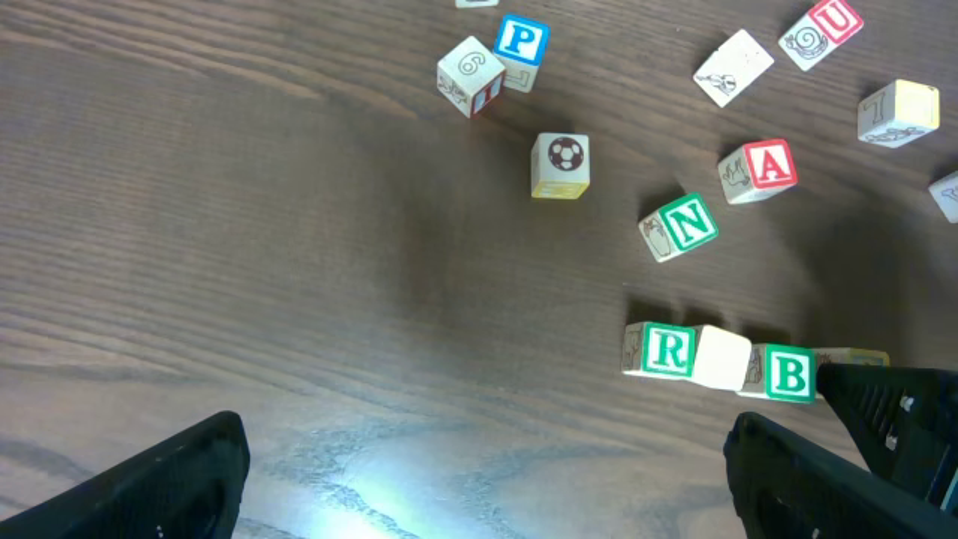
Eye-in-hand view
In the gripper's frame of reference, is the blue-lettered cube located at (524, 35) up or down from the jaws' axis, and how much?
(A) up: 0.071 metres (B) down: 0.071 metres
A
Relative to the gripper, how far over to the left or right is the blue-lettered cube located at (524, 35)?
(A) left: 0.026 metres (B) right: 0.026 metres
B
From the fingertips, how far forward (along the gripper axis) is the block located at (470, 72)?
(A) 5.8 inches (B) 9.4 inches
B
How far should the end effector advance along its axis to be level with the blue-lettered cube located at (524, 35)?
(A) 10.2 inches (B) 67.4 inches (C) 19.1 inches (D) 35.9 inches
A
